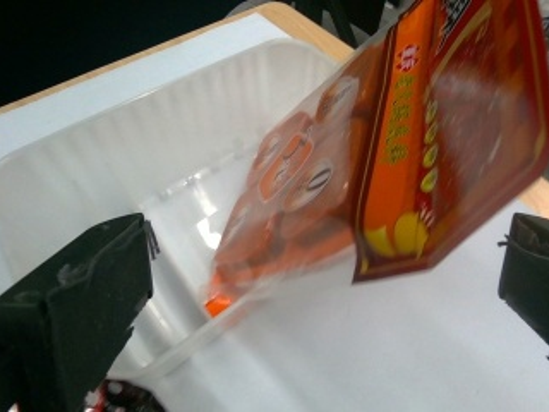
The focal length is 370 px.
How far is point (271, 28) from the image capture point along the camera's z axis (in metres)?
0.47

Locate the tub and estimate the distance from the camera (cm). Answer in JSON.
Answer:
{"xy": [103, 172], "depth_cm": 27.2}

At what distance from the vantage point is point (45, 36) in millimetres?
1162

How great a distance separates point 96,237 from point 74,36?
139.4 centimetres

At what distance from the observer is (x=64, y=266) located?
0.07 m

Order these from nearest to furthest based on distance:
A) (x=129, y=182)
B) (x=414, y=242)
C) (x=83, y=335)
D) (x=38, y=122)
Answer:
(x=83, y=335) → (x=414, y=242) → (x=129, y=182) → (x=38, y=122)

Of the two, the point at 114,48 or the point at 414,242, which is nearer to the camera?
the point at 414,242

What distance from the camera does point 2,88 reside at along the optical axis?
1.19 metres

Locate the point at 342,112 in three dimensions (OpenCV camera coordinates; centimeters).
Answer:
(3.9, -5.4, 21.2)

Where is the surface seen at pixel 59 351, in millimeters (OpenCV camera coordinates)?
(-34, 23, 60)

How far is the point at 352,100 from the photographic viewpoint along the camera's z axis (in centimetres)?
20.6

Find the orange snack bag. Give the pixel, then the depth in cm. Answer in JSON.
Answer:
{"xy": [410, 163], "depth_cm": 14.0}

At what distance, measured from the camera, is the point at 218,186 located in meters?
0.32

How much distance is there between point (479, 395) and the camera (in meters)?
0.23

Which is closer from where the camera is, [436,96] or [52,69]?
[436,96]

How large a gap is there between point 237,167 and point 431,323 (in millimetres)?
201

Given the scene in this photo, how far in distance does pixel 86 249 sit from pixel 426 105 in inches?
5.07

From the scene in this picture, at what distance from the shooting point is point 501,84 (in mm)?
108

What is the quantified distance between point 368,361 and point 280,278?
0.305 ft
